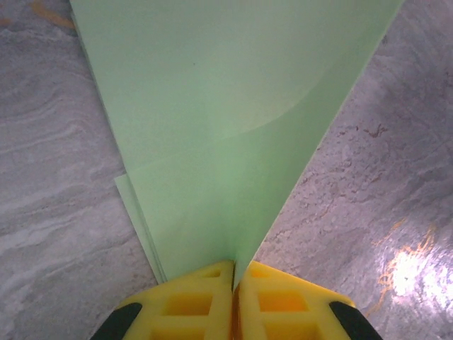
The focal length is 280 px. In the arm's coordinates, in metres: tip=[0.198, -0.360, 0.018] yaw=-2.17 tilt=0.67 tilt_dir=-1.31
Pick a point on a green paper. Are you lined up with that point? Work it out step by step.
Green paper: at (224, 92)
Going straight down, the gripper lands at: (229, 272)
Offset right in the image ≈ -0.003 m
Offset up in the image ≈ 0.062 m
Image right, in the arm's axes = (cos(yaw), sin(yaw)) = (cos(-2.17), sin(-2.17)) = (-0.564, -0.826)
Image up, in the arm's axes = (-sin(yaw), cos(yaw)) = (0.826, -0.564)
Move = offset right · image right + offset up · image up = -0.003 · (-0.564, -0.826) + 0.062 · (0.826, -0.564) = (0.053, -0.032) m
Target = tip + move = (0.198, -0.360) + (0.053, -0.032) = (0.251, -0.392) m
Length of the move = √(0.053² + (-0.032)²) = 0.062 m
Lined up (within 0.02 m)? 0.062 ≥ 0.02, so no
